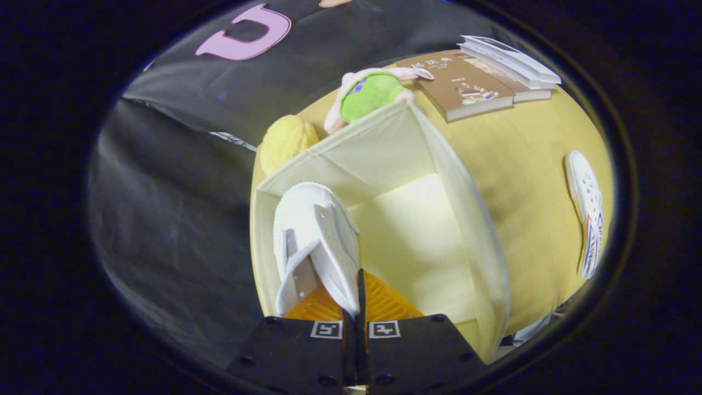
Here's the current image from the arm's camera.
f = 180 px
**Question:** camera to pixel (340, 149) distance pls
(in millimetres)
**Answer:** In camera coordinates, pixel (340, 149) has a depth of 163 mm.

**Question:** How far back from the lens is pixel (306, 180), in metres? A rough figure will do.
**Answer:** Relative to the camera, pixel (306, 180) sits at a depth of 0.20 m.

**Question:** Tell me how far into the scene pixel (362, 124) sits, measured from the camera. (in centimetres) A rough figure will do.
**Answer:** Seen from the camera, pixel (362, 124) lies at a depth of 13 cm.

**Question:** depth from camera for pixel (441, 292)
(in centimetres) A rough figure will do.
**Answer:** The distance from the camera to pixel (441, 292) is 20 cm.

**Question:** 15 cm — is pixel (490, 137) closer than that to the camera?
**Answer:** No

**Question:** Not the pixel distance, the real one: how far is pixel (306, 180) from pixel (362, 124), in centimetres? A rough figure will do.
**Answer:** In the real scene, pixel (306, 180) and pixel (362, 124) are separated by 10 cm, point to point.

